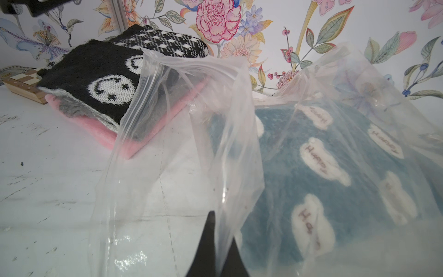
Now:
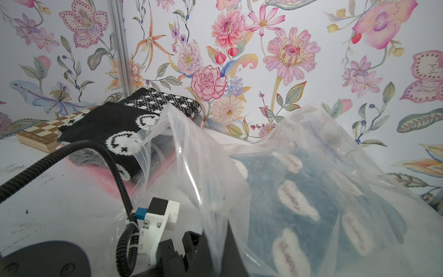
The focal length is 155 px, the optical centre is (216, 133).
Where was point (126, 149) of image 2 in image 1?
[114, 97]
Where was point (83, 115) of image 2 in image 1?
[63, 56]
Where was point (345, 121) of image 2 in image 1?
[397, 66]
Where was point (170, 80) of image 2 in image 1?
[171, 16]
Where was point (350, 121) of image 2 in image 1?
[405, 65]
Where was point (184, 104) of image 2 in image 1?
[187, 45]
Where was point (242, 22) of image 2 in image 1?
out of view
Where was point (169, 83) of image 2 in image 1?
[170, 21]
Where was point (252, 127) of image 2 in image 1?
[270, 76]
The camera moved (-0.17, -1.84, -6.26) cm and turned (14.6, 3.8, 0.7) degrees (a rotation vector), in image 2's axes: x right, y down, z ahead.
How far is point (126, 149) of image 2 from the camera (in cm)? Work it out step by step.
Same point in image 1: (114, 97)
Lens distortion: small
Corrected for the turn = (114, 97) rotated by (-14.6, -3.8, -0.7) degrees = (101, 138)
Disparity in x = 101 - 126 = -25 px
Pixels from centre = 101 - 216 = -115 px
Depth = (focal length * move right - pixels from centre * move ahead) / disparity = (155 * (-0.17) - (-115) * (-6.26)) / (-25) = (-26.35 - 719.9) / (-25) = -746.25 / (-25) = 29.9 cm
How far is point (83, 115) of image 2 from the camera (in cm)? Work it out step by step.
Same point in image 1: (63, 56)
Lens distortion: small, but non-square pixels can throw off triangulation
Estimated depth ~ 37.6 cm
